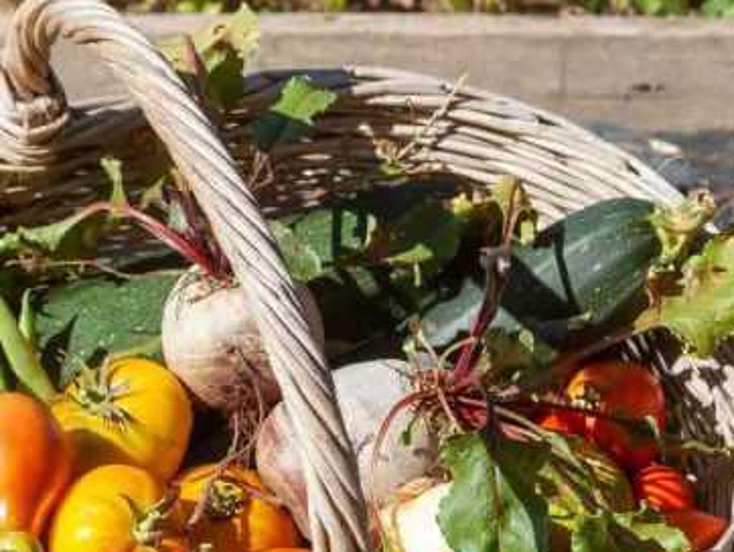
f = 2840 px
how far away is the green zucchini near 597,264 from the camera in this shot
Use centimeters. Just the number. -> 143.5
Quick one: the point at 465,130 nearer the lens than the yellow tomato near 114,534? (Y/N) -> N
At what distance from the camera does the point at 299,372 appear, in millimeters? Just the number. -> 1150
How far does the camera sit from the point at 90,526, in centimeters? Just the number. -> 131.1
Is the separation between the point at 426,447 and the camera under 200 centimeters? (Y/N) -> Y
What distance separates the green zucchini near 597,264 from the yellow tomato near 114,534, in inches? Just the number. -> 11.1
